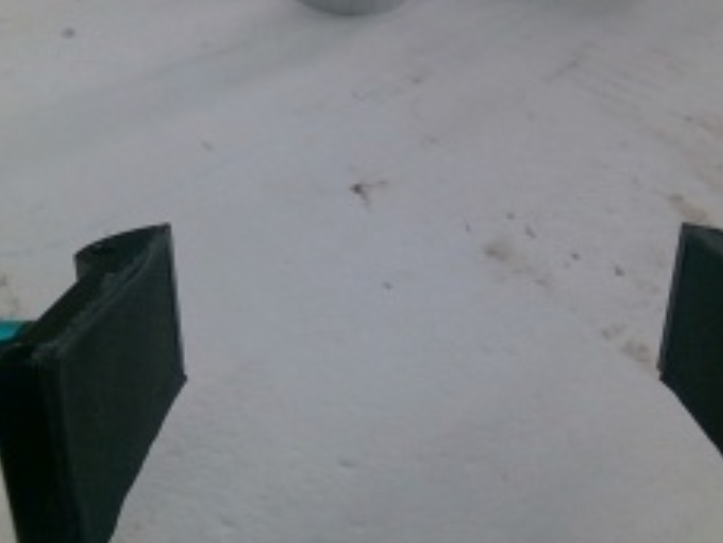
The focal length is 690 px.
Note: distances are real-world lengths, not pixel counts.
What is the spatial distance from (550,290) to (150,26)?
0.208 metres

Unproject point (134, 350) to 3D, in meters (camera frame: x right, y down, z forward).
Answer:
(-0.029, 0.010, 0.088)

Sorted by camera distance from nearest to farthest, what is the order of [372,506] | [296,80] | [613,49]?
[372,506] < [296,80] < [613,49]

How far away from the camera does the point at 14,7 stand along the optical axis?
302mm

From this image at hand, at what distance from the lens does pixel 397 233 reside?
222 mm

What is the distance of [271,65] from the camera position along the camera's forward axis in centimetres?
28.4

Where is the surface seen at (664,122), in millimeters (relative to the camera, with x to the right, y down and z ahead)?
(123, -61, 278)

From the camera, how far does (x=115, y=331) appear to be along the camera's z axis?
0.082 metres

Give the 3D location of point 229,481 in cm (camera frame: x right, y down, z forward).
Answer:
(-3.1, 4.9, 16.1)

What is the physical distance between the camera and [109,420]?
8.1 centimetres

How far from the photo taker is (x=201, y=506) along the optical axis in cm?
15.7

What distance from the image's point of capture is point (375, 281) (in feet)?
0.680

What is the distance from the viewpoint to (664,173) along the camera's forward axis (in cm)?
25.5

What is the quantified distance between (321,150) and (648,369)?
0.131 meters

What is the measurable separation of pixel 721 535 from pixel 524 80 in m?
0.194

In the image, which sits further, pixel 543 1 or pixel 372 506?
pixel 543 1

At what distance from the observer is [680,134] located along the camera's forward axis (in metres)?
0.273

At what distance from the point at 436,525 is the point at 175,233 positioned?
0.384 feet

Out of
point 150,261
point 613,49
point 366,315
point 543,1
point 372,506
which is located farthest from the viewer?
point 543,1

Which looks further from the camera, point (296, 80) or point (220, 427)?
point (296, 80)

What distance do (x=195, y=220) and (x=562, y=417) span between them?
0.125 m

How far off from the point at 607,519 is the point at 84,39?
0.266 metres

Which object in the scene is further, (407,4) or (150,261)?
(407,4)
